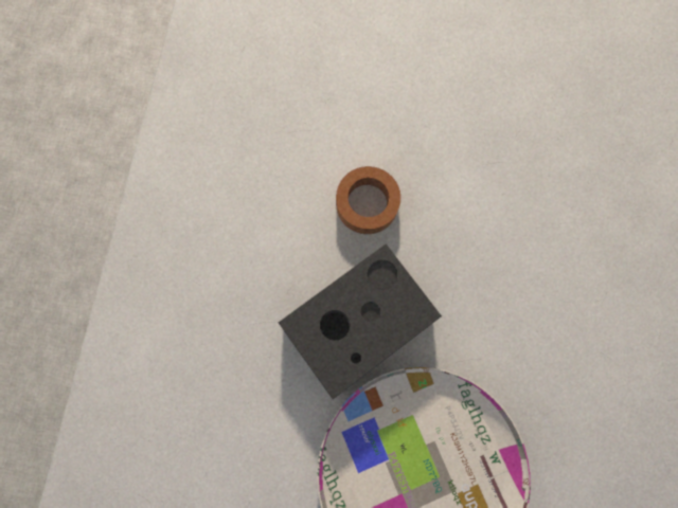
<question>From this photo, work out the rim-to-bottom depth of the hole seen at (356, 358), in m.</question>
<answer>0.009</answer>
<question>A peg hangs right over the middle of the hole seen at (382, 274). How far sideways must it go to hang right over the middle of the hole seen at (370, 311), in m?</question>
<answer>0.028</answer>
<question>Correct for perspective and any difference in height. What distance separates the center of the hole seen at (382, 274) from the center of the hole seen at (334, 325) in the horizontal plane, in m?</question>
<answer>0.049</answer>
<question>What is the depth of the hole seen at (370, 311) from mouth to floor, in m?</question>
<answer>0.004</answer>
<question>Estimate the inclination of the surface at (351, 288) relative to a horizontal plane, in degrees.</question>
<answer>0</answer>
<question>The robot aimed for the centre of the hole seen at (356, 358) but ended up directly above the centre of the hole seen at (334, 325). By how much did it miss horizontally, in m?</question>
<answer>0.027</answer>
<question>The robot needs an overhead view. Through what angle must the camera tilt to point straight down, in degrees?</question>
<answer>11</answer>
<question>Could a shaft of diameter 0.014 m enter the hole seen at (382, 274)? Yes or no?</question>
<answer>Yes.</answer>
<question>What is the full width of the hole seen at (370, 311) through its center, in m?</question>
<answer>0.014</answer>
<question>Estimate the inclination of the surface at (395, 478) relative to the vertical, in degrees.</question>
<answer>90</answer>
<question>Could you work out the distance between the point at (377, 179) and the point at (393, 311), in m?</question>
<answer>0.106</answer>
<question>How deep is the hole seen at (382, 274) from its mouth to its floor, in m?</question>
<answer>0.004</answer>
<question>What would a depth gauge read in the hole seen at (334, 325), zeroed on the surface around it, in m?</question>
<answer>0.024</answer>
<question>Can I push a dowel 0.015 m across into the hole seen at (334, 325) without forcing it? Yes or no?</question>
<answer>Yes.</answer>
